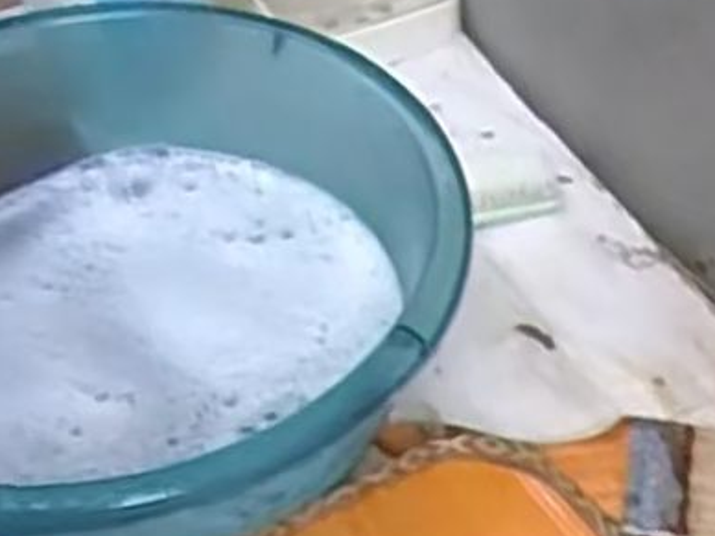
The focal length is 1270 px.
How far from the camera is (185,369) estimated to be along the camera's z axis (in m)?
0.614

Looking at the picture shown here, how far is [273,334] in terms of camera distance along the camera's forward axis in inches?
24.45

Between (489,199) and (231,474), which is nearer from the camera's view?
(231,474)

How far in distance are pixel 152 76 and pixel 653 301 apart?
1.005ft

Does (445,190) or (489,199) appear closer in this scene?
(445,190)

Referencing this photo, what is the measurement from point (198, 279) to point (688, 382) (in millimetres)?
253

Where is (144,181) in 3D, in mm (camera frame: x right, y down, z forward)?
(-118, -48, 704)

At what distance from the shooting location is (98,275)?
0.660 m

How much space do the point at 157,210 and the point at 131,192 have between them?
2.3cm

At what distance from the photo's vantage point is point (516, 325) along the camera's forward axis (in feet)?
2.193

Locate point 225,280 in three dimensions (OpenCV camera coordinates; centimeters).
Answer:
(-6.7, 0.6, 64.8)

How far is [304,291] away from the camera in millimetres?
633

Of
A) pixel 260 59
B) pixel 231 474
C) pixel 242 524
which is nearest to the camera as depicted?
pixel 231 474

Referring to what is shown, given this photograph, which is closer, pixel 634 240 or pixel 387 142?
pixel 387 142

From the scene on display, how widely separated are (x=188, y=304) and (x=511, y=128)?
0.245 metres

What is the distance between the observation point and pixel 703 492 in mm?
576

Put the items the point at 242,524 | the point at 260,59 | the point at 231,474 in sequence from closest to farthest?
the point at 231,474 → the point at 242,524 → the point at 260,59

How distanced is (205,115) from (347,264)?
153 millimetres

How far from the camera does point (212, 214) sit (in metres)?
0.681

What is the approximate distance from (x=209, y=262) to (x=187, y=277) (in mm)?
14

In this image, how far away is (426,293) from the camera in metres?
0.525

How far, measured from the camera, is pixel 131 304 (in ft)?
2.107

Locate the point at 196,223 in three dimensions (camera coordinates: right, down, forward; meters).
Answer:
(-0.085, -0.024, 0.675)
